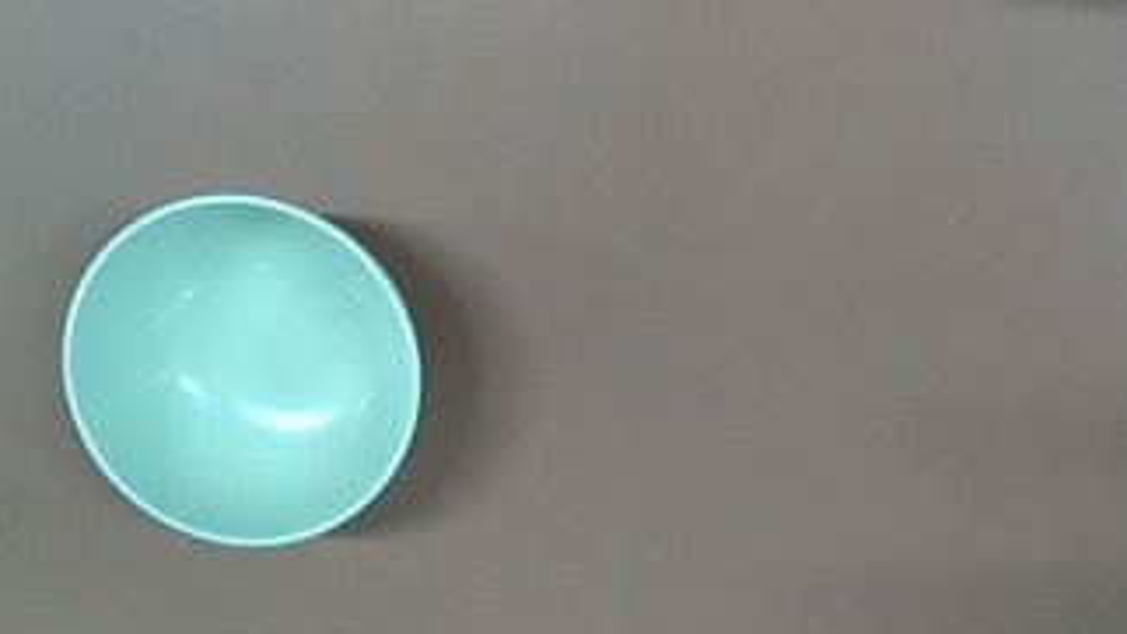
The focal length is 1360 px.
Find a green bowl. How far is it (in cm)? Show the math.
Position in the image: (239, 345)
Opposite edges: (64, 369), (418, 369)
Span in the image = 418 − 64 = 354 px
Actual span ≈ 13.1 cm
Depth = focal length × actual span / span in the image = 1360 × 13.1 / 354 = 50.3 cm
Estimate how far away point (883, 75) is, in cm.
53.5
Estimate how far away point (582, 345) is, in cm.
55.8
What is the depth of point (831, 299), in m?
0.553
